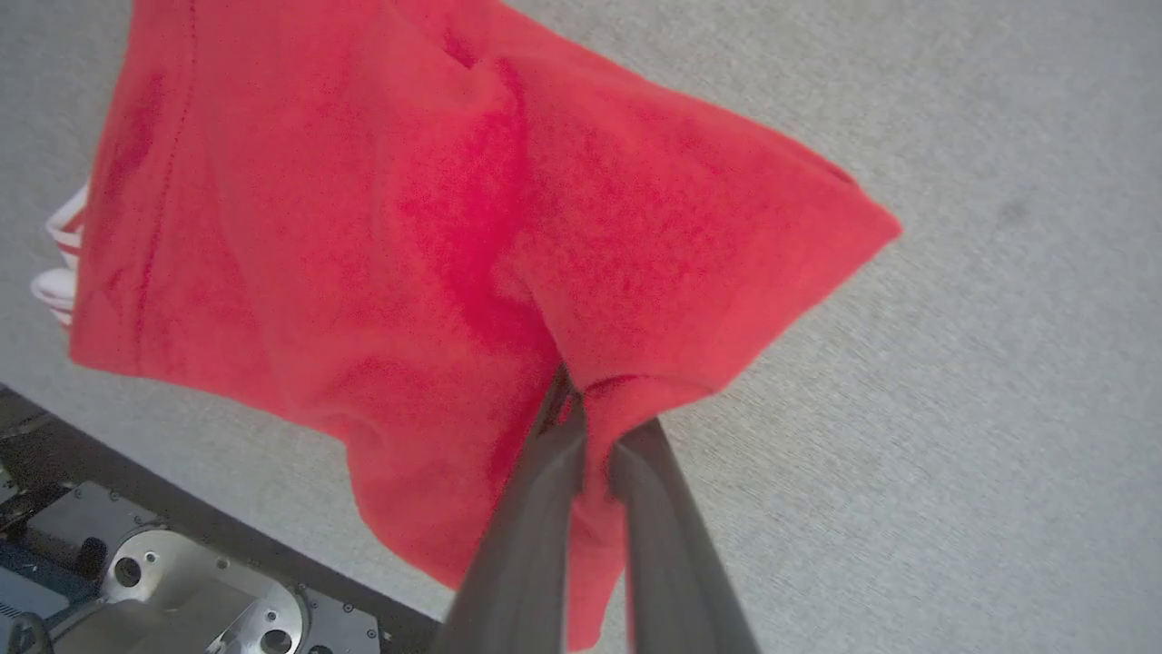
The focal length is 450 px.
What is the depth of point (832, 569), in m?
0.194
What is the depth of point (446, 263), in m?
0.130
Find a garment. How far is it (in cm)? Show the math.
Pixel: (352, 298)
Edges: (327, 432), (563, 40)
Size in the image = √((563 - 327)² + (432 - 40)²) = 458 px
Real size ≈ 15.1 cm
Distance from the camera = focal length · real size / size in the image = 450 · 15.1 / 458 = 14.8 cm
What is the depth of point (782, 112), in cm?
17.2
